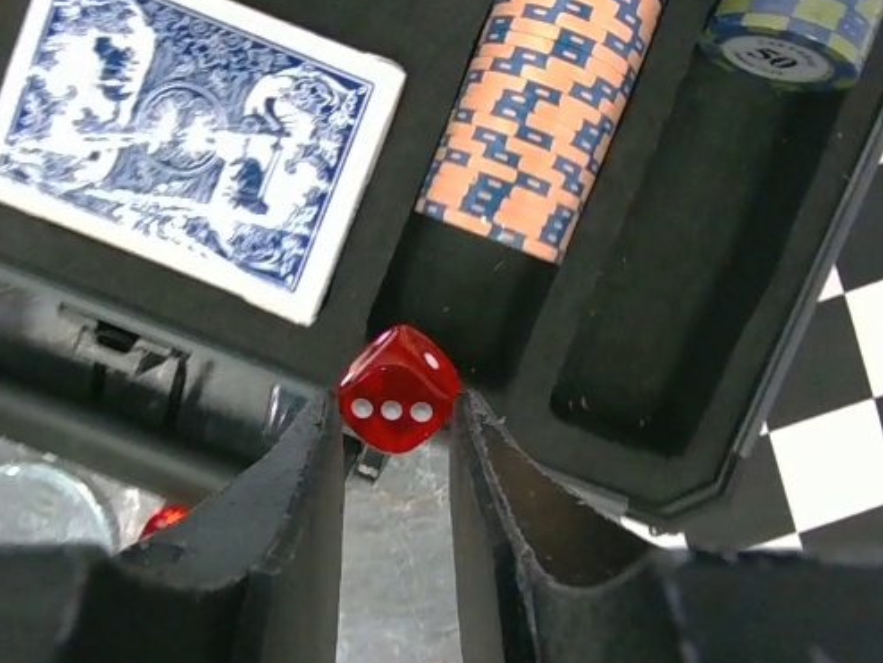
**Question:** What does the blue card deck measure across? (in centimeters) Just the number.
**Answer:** 9.0

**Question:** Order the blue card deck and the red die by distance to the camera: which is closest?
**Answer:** red die

